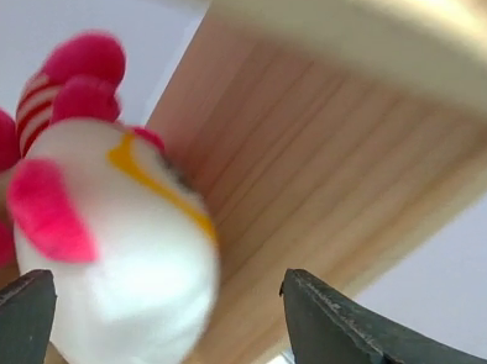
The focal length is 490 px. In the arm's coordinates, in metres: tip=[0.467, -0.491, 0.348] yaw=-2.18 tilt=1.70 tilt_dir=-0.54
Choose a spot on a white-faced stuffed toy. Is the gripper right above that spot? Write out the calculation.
White-faced stuffed toy: pixel (122, 249)
Spot straight below the gripper: (130, 329)
Offset right in the image ≈ -0.012 m
Offset up in the image ≈ 0.016 m
Image right, in the arm's axes = (cos(yaw), sin(yaw)) = (cos(-2.18), sin(-2.18)) = (-0.572, -0.820)
Image up, in the arm's axes = (-sin(yaw), cos(yaw)) = (0.820, -0.572)
Move = offset right * image right + offset up * image up = -0.012 * (-0.572, -0.820) + 0.016 * (0.820, -0.572) = (0.020, 0.001) m
Goal = tip + move = (0.467, -0.491) + (0.020, 0.001) = (0.487, -0.490) m
Length of the move = sqrt(0.020^2 + 0.001^2) = 0.02002 m
Lined up (within 0.02 m)? 0.02002 >= 0.02, so no
